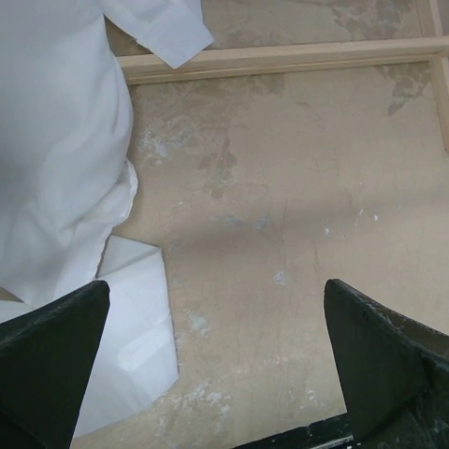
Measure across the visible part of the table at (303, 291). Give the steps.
Actual size ≈ 43.0 cm
Edge pixels: (265, 74), (326, 418)
Apparent size = sqrt((326 - 265)^2 + (418 - 74)^2) = 349 px
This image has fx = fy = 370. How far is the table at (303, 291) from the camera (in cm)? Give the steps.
Distance = focal length * actual size / apparent size = 370 * 43.0 / 349 = 45.6 cm
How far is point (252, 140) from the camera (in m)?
0.44
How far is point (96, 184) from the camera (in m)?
0.35
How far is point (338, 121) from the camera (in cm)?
46.8
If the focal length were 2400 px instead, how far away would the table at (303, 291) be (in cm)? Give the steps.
Distance = focal length * actual size / apparent size = 2400 * 43.0 / 349 = 295.7 cm
